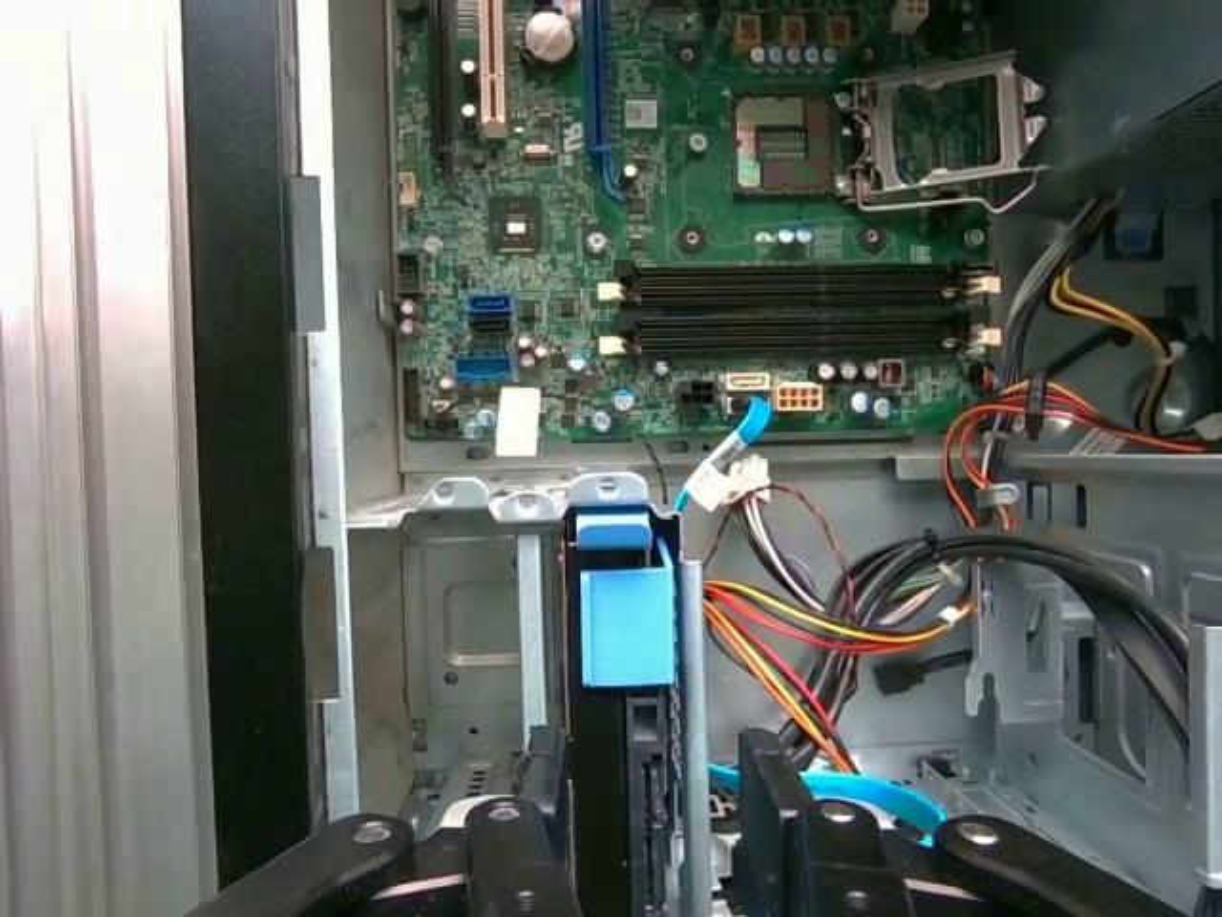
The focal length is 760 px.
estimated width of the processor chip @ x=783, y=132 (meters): 0.039
